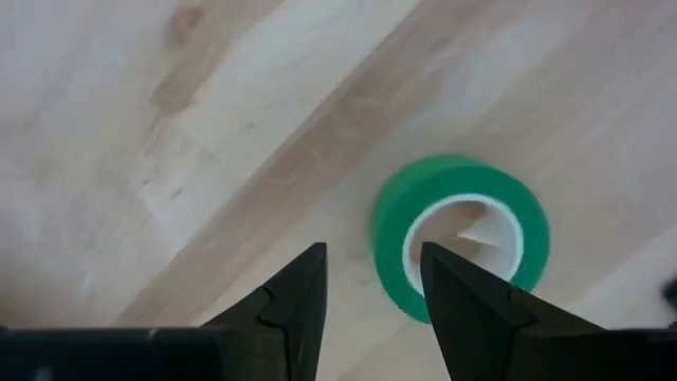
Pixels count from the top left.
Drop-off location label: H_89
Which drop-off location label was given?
The drop-off location label is H_89.

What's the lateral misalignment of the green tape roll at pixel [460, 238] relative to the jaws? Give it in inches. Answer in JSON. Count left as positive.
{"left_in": -1.5}

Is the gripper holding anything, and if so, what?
It doesn't appear to be holding anything

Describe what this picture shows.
A roll of green tape lies on a light wooden surface, with the dark, open fingers of a gripper at the bottom of the view.

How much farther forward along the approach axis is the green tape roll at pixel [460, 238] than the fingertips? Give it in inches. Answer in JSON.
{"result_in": 1.2}

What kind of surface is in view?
A light wooden surface

